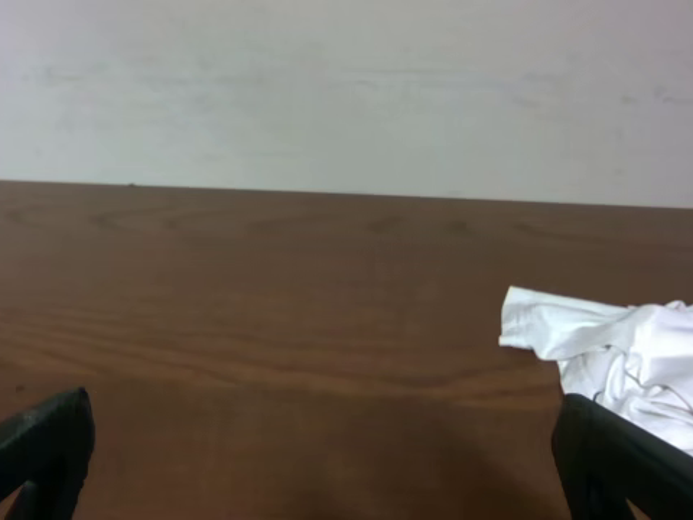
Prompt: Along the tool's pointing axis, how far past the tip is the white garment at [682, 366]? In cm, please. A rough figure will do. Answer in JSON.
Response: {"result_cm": 18}

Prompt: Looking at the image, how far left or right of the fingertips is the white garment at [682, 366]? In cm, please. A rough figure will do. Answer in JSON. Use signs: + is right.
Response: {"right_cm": 24}

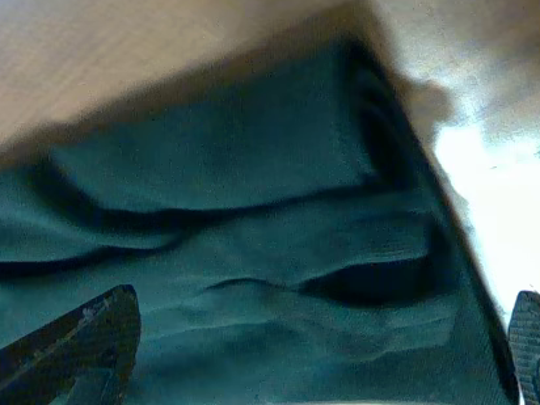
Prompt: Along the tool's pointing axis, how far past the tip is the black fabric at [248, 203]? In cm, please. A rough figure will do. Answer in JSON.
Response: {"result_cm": 6}

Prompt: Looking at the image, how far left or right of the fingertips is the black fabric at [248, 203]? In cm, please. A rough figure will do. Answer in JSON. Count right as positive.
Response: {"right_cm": -3}

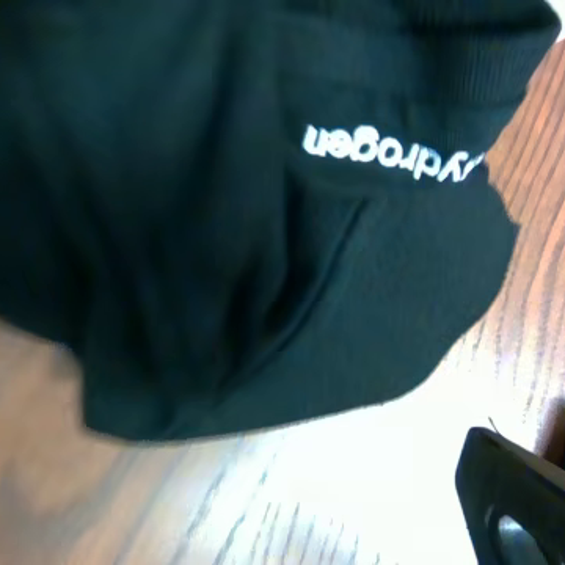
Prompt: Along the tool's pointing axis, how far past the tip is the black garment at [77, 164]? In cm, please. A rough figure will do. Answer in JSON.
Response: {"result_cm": 10}

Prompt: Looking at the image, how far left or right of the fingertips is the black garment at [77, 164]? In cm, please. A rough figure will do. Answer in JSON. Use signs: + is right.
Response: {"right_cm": -5}

